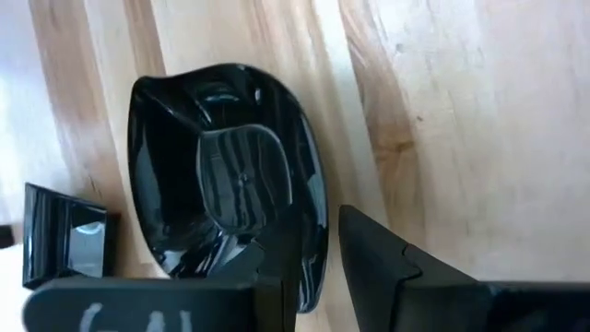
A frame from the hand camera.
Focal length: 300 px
The wavy-edged dish at (x=230, y=184) stays where it is. Does the small square dish at (x=64, y=242) need to be moved left or right to reach it?
=> Right
Should the gripper move up or down in the image if it needs to get away from the small square dish at (x=64, y=242)?
=> Up
Assuming the small square dish at (x=64, y=242) stays put, should the wavy-edged dish at (x=230, y=184) be carried down or up in the picture to reach it?
=> Down
